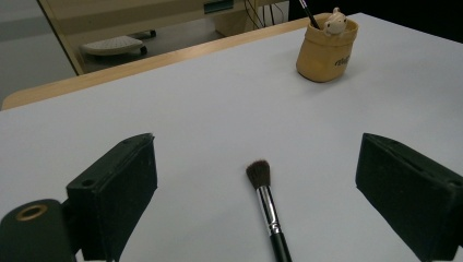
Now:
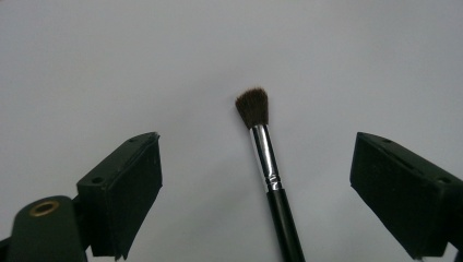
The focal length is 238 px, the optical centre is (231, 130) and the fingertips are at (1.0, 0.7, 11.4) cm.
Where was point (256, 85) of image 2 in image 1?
[261, 158]
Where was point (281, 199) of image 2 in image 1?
[281, 241]
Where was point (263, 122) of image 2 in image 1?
[267, 184]
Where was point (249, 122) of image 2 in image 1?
[256, 184]
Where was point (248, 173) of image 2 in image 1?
[255, 223]
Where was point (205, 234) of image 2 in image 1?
out of view
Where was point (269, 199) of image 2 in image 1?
[272, 240]
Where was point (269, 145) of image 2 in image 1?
[271, 200]
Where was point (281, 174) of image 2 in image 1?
[281, 222]
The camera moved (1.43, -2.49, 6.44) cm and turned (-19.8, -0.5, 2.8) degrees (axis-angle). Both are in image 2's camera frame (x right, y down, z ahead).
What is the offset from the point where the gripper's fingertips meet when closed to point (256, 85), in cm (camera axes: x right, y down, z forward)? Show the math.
Match in image 1: (261, 158)
Lens distortion: small
Corrected for the turn = (261, 158) rotated by (19.8, 0.5, -2.8) degrees = (263, 73)
Shift in y = 73 − 85 = -12 px
Pixels from centre = 73 − 130 = -57 px
Depth = (focal length × move down − pixels from centre × move ahead) ÷ shift = (238 × (-2.49) − (-57) × 6.44) ÷ (-12) = (-592.62 − (-367.08)) ÷ (-12) = -225.54 ÷ (-12) = 18.8 cm
Right of the camera = (x − centre x) × depth ÷ focal length = (256 − 231) × 18.8 ÷ 238 = 2.0 cm
Down from the camera = (y − centre y) × depth ÷ focal length = (85 − 130) × 18.8 ÷ 238 = -3.6 cm
From the fingertips = (right, down, depth) − fingertips = (2.0, -3.6, 18.8) − (1.0, 0.7, 11.4) = (1.0, -4.3, 7.4) cm
Is that point where the fingertips would close? no
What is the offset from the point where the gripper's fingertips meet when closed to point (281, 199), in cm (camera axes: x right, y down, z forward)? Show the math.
Match in image 1: (281, 241)
Lens distortion: small
Corrected for the turn = (281, 241) rotated by (19.8, 0.5, -2.8) degrees = (282, 149)
Shift in y = 149 − 199 = -50 px
Pixels from centre = 149 − 130 = 19 px
Depth = (focal length × move down − pixels from centre × move ahead) ÷ shift = (238 × (-2.49) − 19 × 6.44) ÷ (-50) = (-592.62 − 122.36) ÷ (-50) = -714.98 ÷ (-50) = 14.3 cm
Right of the camera = (x − centre x) × depth ÷ focal length = (281 − 231) × 14.3 ÷ 238 = 3.0 cm
Down from the camera = (y − centre y) × depth ÷ focal length = (199 − 130) × 14.3 ÷ 238 = 4.1 cm
From the fingertips = (right, down, depth) − fingertips = (3.0, 4.1, 14.3) − (1.0, 0.7, 11.4) = (2.0, 3.4, 2.9) cm
Is that point where the fingertips would close? no
